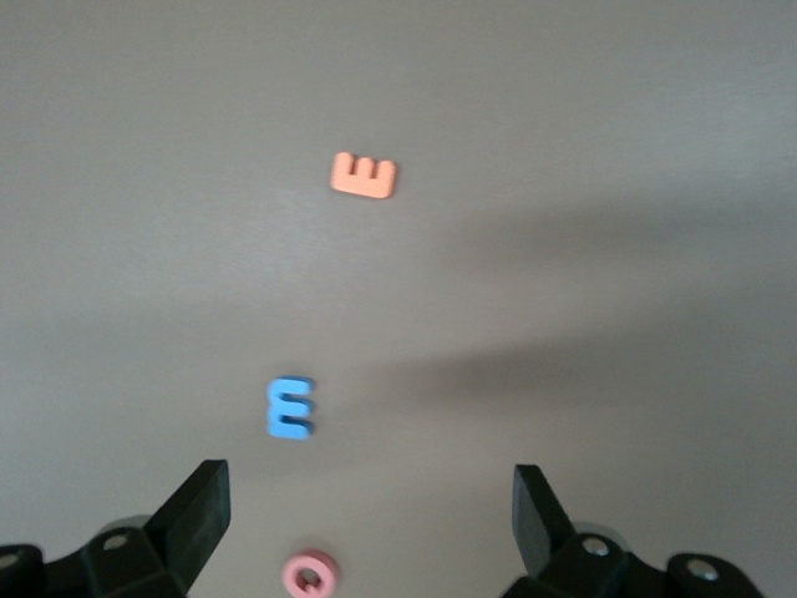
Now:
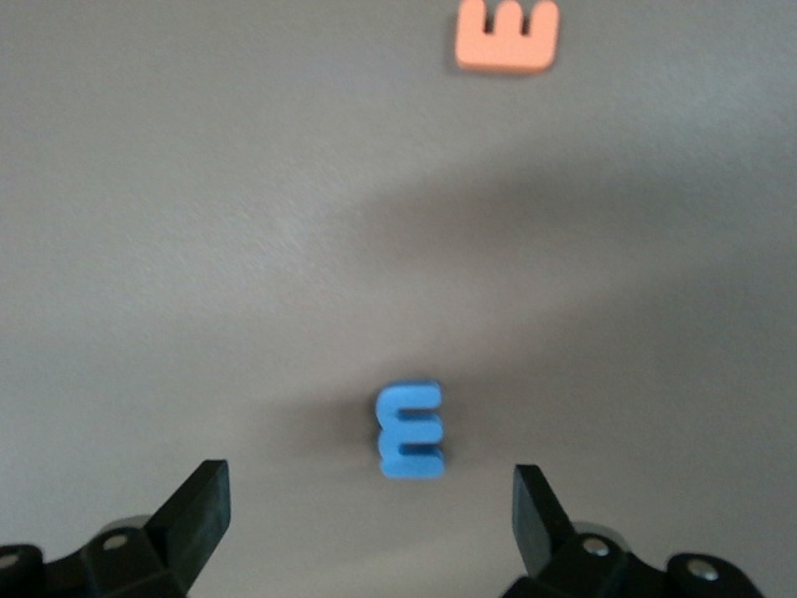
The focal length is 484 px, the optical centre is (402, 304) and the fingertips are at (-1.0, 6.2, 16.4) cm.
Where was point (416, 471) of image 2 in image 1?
[291, 434]
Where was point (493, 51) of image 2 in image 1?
[355, 184]
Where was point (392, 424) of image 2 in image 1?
[277, 402]
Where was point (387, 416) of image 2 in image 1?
[274, 397]
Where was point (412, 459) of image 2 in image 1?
[289, 426]
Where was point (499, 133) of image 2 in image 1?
[357, 229]
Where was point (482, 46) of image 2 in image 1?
[348, 181]
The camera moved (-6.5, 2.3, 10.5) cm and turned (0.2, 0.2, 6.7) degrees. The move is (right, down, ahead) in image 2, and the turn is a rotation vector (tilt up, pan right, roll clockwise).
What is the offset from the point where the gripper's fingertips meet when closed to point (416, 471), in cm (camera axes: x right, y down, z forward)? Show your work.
In image 1: (291, 434)
Lens distortion: small
Corrected for the turn = (291, 434) rotated by (-0.2, -0.2, -6.7) degrees = (305, 448)
Shift in x = 305 - 416 = -111 px
Pixels from centre = 305 - 402 = -97 px
Depth = (focal length * move right - pixels from centre * move ahead) / shift = (484 * (-6.5) - (-97) * 10.5) / (-111) = (-3146 - (-1018.5)) / (-111) = -2127.5 / (-111) = 19.2 cm
Right of the camera = (x - centre x) * depth / focal length = (416 - 402) * 19.2 / 484 = 0.6 cm
Down from the camera = (y - centre y) * depth / focal length = (471 - 304) * 19.2 / 484 = 6.6 cm
Offset = (right, down, depth) - fingertips = (0.6, 6.6, 19.2) - (-1.0, 6.2, 16.4) = (1.6, 0.4, 2.8) cm
Would closing now pinch that exact spot? no
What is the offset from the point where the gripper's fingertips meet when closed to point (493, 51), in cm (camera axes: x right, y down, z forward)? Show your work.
In image 1: (355, 184)
Lens distortion: small
Corrected for the turn = (355, 184) rotated by (-0.2, -0.2, -6.7) degrees = (340, 192)
Shift in x = 340 - 493 = -153 px
Pixels from centre = 340 - 402 = -62 px
Depth = (focal length * move right - pixels from centre * move ahead) / shift = (484 * (-6.5) - (-62) * 10.5) / (-153) = (-3146 - (-651)) / (-153) = -2495 / (-153) = 16.3 cm
Right of the camera = (x - centre x) * depth / focal length = (493 - 402) * 16.3 / 484 = 3.1 cm
Down from the camera = (y - centre y) * depth / focal length = (51 - 304) * 16.3 / 484 = -8.5 cm
Offset = (right, down, depth) - fingertips = (3.1, -8.5, 16.3) - (-1.0, 6.2, 16.4) = (4.1, -14.7, -0.1) cm
Would closing now pinch that exact spot? no
